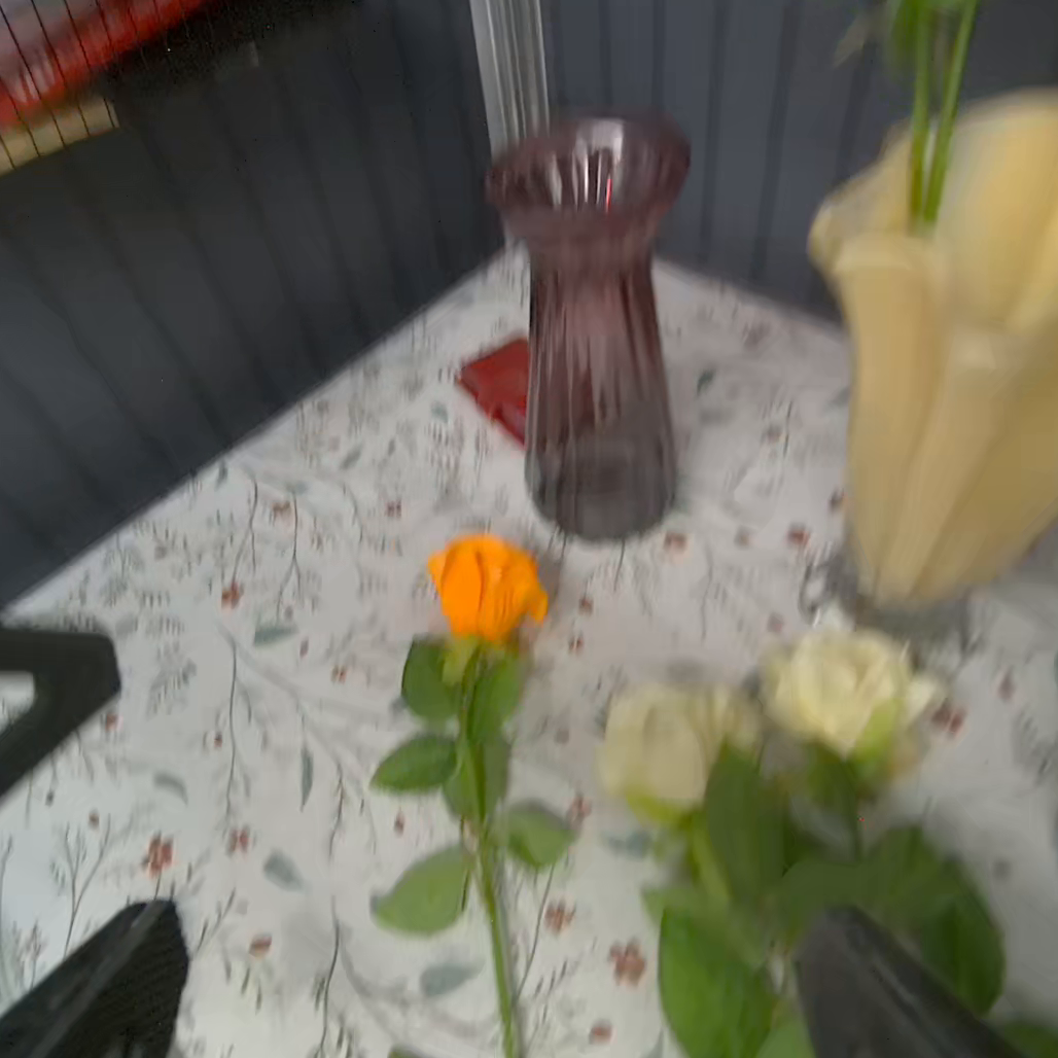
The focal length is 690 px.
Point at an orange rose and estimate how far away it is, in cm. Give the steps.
Position in the image: (482, 572)
Endpoints: (441, 603), (536, 571)
Apparent size = sqrt((536 - 441)^2 + (603 - 571)^2) = 100 px
Real size: about 5.7 cm
Depth = focal length * real size / apparent size = 690 * 5.7 / 100 = 39.3 cm
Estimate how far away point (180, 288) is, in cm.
56.0
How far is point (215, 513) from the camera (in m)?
0.532
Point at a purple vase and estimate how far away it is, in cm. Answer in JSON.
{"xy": [585, 186], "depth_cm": 35.3}
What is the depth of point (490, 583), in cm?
39.4
